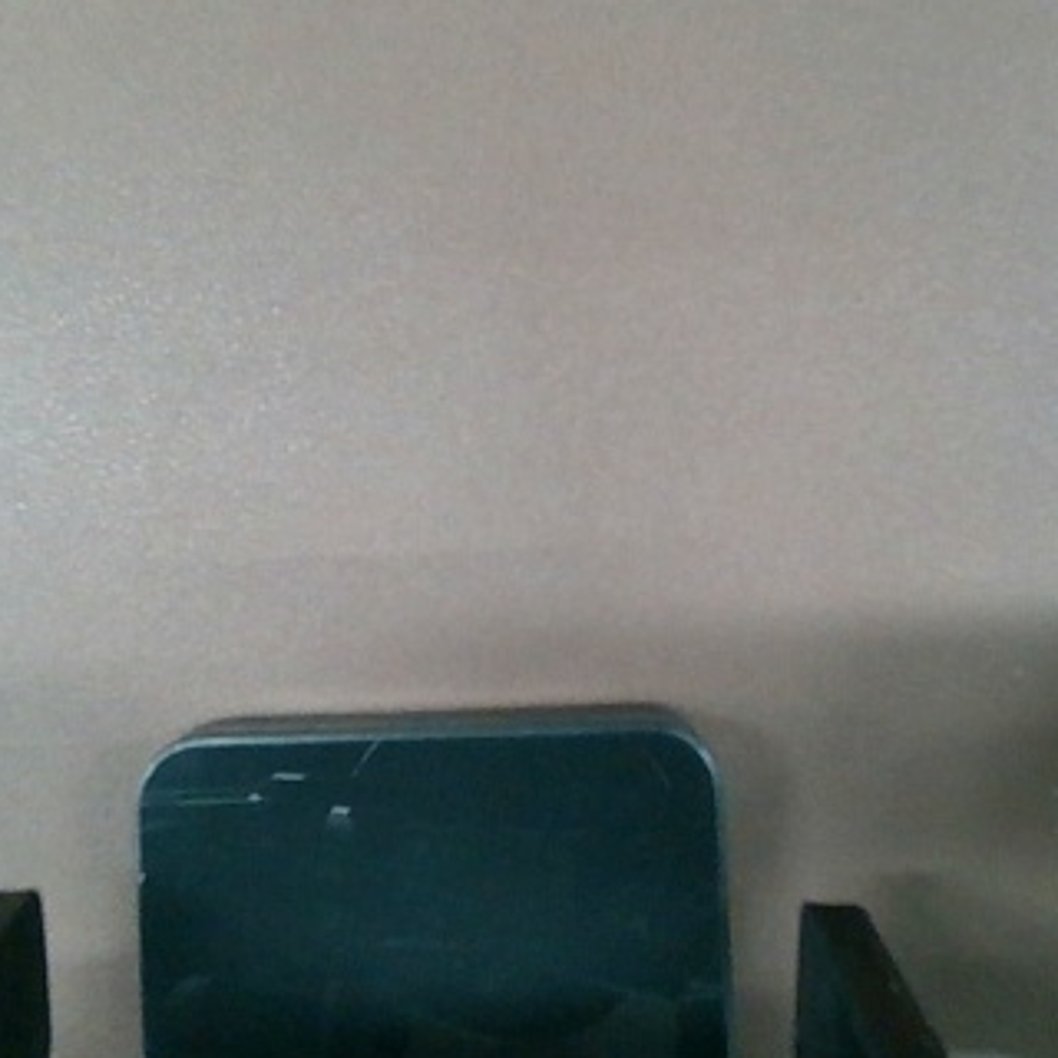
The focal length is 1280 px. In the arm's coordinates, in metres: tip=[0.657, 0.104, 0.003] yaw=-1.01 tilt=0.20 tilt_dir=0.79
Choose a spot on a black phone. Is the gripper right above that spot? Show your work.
Black phone: pixel (434, 993)
Spot straight below the gripper: (433, 933)
Gap right in the picture ~ 0.000 m
Gap up in the picture ~ -0.007 m
Picture right, in the arm's axes = (cos(yaw), sin(yaw)) = (cos(-1.01), sin(-1.01)) = (0.532, -0.847)
Picture up, in the arm's axes = (-sin(yaw), cos(yaw)) = (0.847, 0.532)
Move = gap right * picture right + gap up * picture up = 0.000 * (0.532, -0.847) + (-0.007) * (0.847, 0.532) = (-0.006, -0.004) m
Target = tip + move = (0.657, 0.104) + (-0.006, -0.004) = (0.651, 0.100) m
Length of the move = sqrt((-0.006)**2 + (-0.004)**2) = 0.007 m
Lined up (within 0.02 m)? 0.007 < 0.02, so yes
